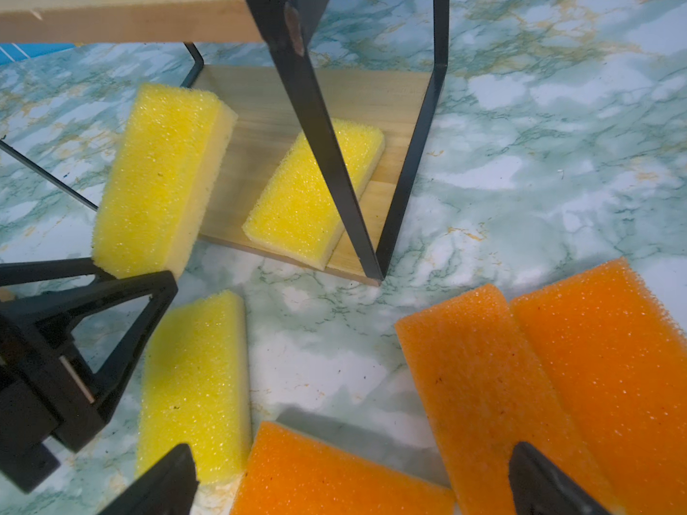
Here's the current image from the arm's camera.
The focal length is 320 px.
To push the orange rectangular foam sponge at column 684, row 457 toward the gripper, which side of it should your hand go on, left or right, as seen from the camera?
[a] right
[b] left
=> a
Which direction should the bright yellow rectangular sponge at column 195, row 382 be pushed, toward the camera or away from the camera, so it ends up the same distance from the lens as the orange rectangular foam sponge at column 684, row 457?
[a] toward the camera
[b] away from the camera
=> a
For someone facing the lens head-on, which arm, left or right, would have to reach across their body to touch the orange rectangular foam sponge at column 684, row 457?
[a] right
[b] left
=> a
